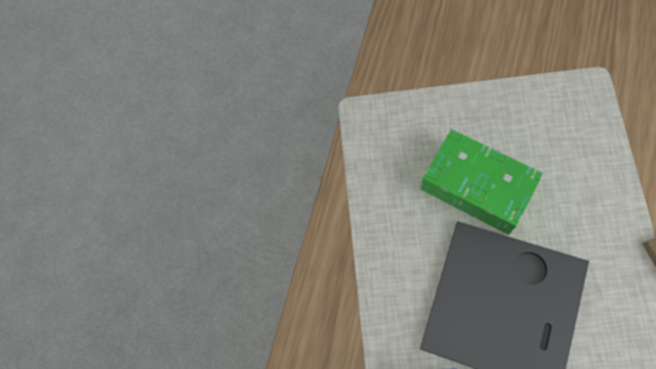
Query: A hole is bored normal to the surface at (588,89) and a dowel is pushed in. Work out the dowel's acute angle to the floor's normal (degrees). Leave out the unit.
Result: 0
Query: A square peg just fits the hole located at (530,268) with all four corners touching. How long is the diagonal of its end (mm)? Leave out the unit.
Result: 45
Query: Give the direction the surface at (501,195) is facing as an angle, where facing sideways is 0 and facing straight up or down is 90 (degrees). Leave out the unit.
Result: 90
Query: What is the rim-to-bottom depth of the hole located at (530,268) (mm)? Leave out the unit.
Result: 11
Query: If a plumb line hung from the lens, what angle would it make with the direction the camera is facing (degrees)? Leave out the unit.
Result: 19
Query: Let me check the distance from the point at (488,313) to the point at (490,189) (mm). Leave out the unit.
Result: 164
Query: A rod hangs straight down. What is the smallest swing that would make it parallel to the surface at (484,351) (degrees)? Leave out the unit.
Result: 90
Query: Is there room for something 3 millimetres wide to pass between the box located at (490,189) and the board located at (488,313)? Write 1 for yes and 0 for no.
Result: 1
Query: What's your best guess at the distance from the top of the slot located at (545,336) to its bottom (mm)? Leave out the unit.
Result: 10
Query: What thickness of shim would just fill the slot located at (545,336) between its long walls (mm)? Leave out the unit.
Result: 10
